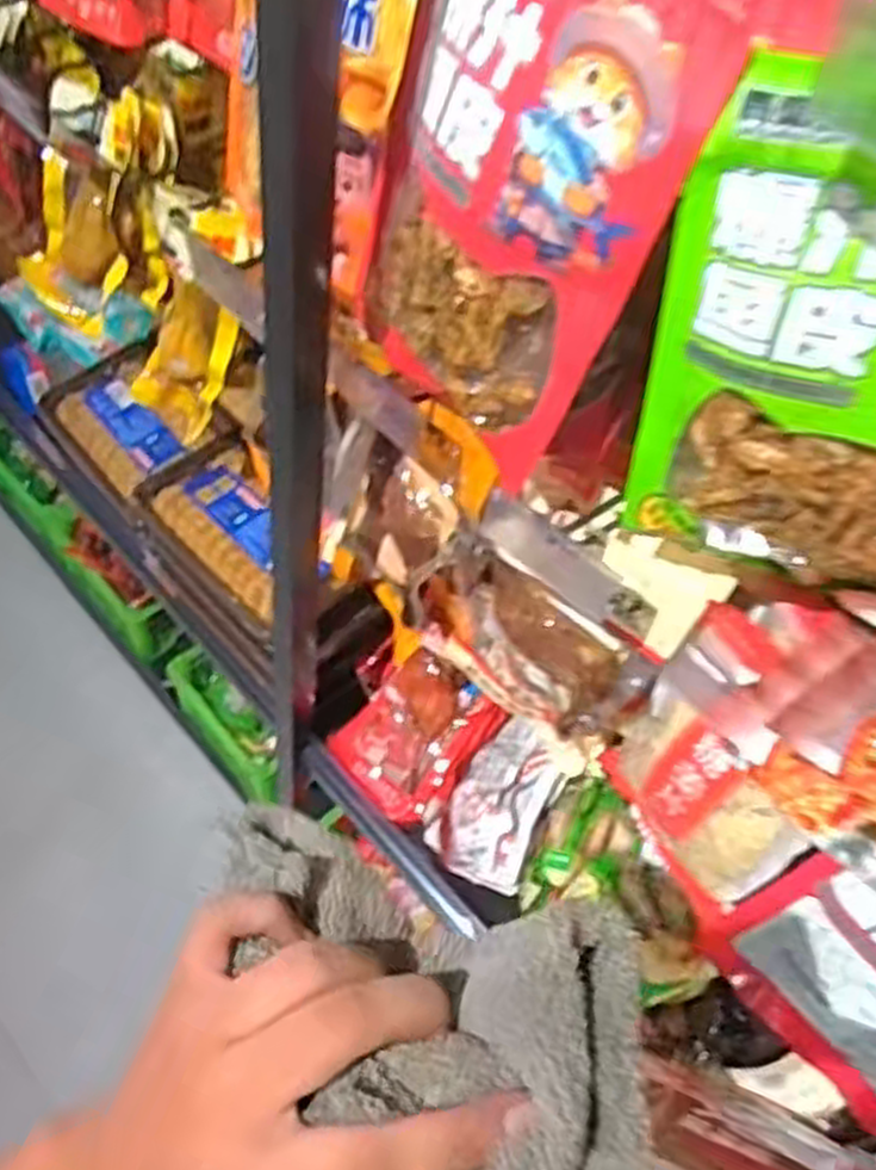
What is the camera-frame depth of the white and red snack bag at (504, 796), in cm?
101.0
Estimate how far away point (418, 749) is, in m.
1.03
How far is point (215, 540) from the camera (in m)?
1.02
